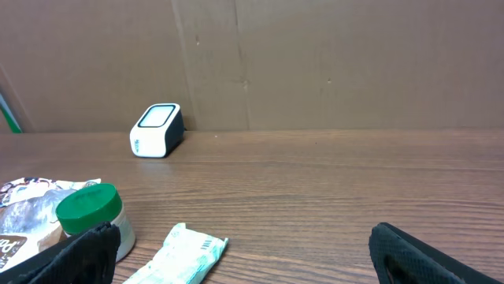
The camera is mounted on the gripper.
- Where is the green-lidded jar left-right relative to the gripper fingers, and how far?
A: 18 cm to the right
B: 18 cm to the left
- B
- How far is the green-lidded jar from me, looking through this camera?
A: 29 cm
B: 21 cm
- A
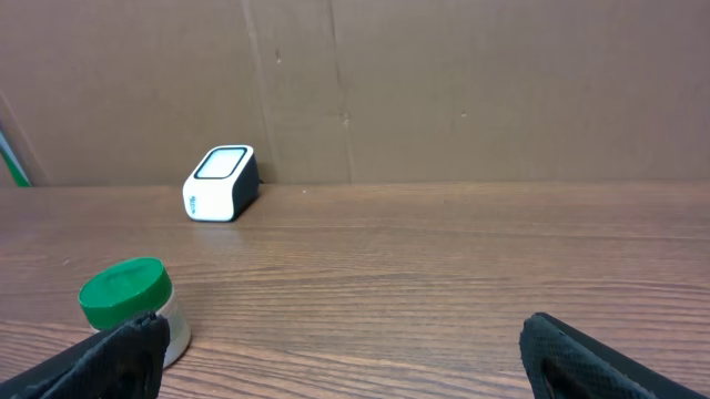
- Where is the green-lidded jar left-right relative to the gripper fingers, and how far?
A: 18 cm to the left
B: 18 cm to the right
- A
- How far is the green-lidded jar from me, looking through this camera?
A: 96 cm
B: 53 cm
C: 29 cm
- C
